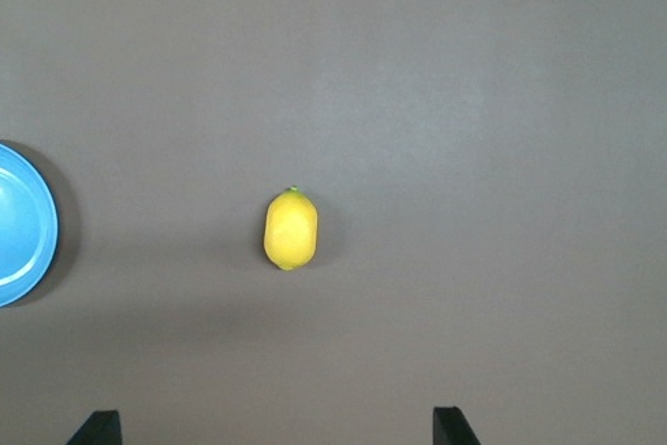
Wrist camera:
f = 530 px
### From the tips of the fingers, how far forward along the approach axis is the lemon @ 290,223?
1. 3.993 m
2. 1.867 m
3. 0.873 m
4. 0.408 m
4.

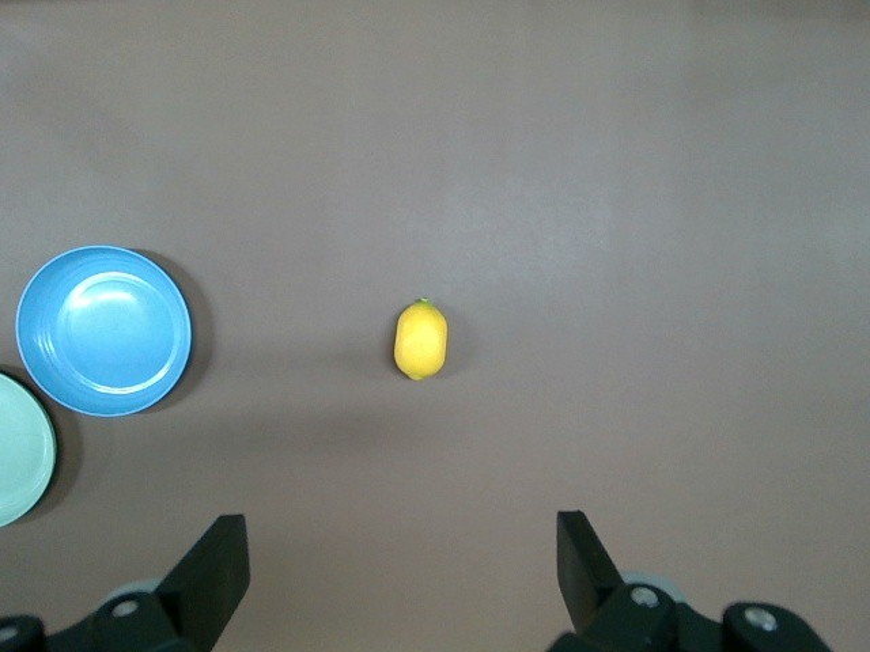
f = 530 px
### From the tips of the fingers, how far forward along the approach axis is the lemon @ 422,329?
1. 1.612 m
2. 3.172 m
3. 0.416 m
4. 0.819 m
3.

